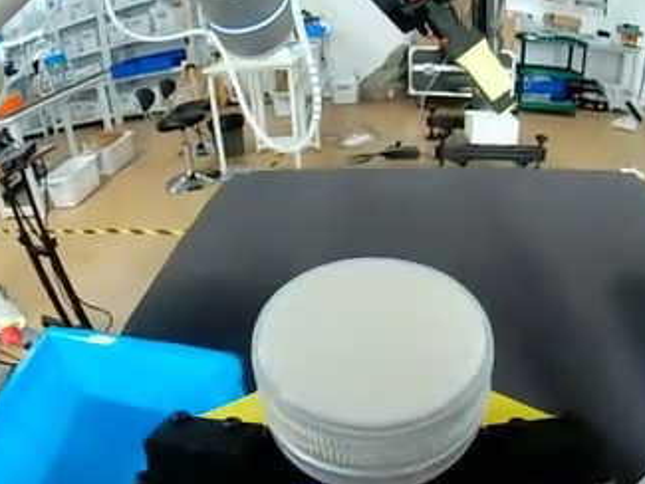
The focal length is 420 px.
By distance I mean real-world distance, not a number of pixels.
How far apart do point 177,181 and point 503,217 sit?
241.4cm

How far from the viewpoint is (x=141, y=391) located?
27.2cm

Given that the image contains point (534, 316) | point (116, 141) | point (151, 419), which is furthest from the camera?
point (116, 141)

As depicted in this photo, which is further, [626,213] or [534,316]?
[626,213]

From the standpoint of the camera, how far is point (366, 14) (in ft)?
12.004

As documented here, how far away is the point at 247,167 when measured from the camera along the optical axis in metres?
2.704

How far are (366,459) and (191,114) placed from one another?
266.0 cm

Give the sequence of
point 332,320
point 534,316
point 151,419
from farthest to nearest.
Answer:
point 534,316 > point 151,419 > point 332,320

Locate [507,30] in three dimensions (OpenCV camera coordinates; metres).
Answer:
(1.491, -1.804, 2.968)

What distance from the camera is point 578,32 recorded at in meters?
3.435

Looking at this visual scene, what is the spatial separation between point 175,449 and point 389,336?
0.050 m

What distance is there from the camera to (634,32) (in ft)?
10.515

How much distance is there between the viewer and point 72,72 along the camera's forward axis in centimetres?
272.9

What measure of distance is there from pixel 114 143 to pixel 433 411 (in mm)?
3345

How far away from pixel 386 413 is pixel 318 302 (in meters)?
0.025

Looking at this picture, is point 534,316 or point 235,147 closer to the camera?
point 534,316

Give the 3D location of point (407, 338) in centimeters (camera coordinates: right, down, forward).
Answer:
(1.4, 1.7, 7.0)

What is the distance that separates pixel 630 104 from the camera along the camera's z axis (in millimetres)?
3155

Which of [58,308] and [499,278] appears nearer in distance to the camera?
[499,278]

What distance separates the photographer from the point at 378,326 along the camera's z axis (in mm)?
73

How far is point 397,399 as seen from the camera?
2.45 inches

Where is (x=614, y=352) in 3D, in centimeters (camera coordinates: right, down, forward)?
(24.0, 9.6, 28.1)

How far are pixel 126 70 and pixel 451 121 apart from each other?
10.812ft
